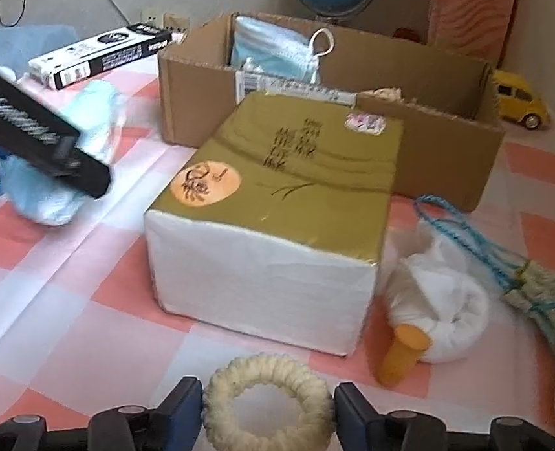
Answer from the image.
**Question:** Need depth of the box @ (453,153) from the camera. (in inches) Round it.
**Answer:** about 11 in

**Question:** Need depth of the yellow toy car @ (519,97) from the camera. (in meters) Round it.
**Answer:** about 0.42 m

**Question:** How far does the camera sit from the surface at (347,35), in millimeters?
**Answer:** about 379 mm

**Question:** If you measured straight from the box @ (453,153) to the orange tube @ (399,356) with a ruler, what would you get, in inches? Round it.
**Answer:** about 6 in

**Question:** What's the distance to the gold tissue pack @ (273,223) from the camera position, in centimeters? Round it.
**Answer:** about 18 cm

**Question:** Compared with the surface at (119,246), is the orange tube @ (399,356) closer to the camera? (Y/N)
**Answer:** Y

